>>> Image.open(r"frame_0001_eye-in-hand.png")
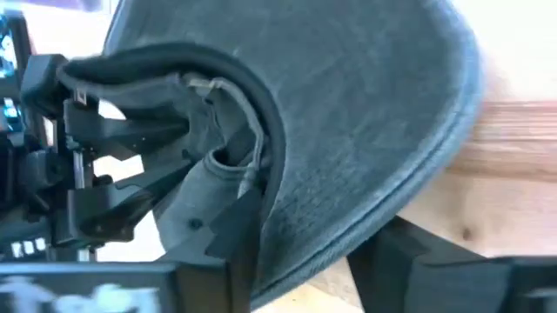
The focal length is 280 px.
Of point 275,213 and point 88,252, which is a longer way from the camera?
Point 88,252.

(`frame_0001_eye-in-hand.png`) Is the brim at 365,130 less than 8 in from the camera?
Yes.

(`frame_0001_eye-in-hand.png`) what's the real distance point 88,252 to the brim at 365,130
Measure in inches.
6.6 in.

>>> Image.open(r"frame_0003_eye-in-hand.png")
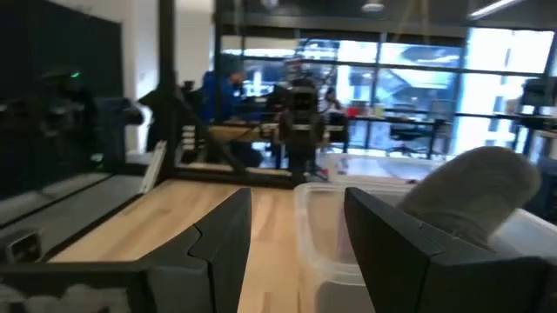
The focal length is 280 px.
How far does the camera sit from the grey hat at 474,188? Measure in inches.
9.8 in.

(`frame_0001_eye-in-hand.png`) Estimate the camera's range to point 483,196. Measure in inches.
4.0 in.

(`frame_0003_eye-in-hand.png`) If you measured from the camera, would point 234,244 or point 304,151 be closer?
Point 234,244.

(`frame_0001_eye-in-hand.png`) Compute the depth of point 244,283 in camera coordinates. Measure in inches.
2.9 in.

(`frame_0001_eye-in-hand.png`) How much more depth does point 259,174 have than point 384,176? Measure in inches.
1.3 in.

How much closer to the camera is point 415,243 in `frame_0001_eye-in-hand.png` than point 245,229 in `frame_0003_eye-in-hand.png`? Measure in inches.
1.0 in.

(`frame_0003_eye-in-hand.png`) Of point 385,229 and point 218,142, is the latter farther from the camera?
Yes.

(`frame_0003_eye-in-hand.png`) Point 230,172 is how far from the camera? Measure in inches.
33.0 in.

